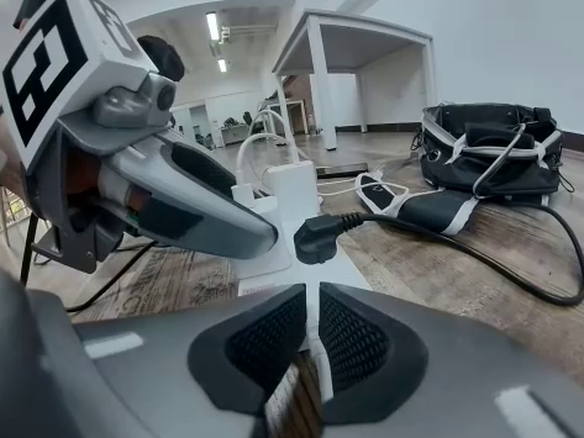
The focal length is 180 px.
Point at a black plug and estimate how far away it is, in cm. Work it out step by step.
Position in the image: (317, 236)
Edges: (300, 261), (339, 215)
Size in the image = √((339 − 300)² + (261 − 215)²) = 60 px
Physical size ≈ 4.9 cm
Depth = focal length × physical size / size in the image = 180 × 4.9 / 60 = 14.7 cm
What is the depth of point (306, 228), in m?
0.142
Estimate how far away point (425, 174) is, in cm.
35.0
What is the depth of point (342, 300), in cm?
8.2
